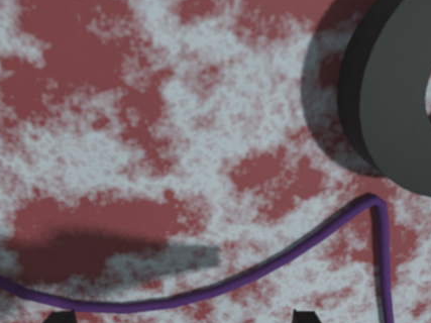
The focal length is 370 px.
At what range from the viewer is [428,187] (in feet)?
0.388

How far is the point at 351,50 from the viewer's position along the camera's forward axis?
0.386 ft

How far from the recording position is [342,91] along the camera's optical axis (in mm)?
121

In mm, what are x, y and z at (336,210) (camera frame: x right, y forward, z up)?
(47, 140, -19)

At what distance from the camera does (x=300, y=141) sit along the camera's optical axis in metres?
0.131

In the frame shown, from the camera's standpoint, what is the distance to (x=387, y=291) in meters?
0.149

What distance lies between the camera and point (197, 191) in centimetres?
13.5

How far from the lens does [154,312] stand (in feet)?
0.496

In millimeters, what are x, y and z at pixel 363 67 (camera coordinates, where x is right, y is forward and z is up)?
(42, 107, 26)

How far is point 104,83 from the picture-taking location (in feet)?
0.400

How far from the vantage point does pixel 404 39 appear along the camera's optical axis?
10.4cm

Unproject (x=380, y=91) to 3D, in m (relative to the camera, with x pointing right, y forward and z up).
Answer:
(0.047, 0.108, 0.020)
